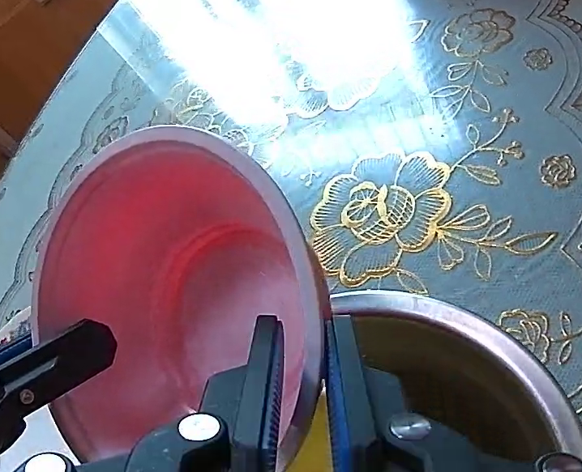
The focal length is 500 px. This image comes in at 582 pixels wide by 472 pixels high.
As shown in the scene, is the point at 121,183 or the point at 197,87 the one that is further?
the point at 197,87

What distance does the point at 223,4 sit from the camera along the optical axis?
0.585m

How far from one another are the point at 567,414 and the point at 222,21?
554 mm

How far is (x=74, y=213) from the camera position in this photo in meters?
0.166

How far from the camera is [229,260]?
18.2 centimetres

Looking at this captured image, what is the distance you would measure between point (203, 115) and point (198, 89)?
5.0cm

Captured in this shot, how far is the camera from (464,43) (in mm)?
324

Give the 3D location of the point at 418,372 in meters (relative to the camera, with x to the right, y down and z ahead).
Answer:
(0.049, 0.054, 0.184)

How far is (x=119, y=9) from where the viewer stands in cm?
85.1

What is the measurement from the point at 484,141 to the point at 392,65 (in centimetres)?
11.3

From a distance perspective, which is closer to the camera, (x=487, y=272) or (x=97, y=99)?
(x=487, y=272)

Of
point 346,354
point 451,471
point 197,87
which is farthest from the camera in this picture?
point 197,87

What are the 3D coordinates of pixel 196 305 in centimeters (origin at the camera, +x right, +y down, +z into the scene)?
(-3.6, 2.7, 18.8)

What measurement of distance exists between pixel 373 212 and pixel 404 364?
4.72 inches

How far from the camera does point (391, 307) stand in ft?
0.600

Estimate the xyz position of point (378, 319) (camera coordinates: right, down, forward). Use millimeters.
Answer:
(33, 32, 185)

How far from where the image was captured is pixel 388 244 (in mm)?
270

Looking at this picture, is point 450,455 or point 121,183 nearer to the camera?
point 450,455

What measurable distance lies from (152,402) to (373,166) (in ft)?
0.650

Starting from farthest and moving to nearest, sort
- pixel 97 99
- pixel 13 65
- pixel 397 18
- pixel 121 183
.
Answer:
pixel 13 65 > pixel 97 99 > pixel 397 18 > pixel 121 183

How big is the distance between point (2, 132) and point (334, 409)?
3035 mm

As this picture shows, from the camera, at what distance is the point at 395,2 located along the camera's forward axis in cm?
39.5

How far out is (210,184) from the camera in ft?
0.536
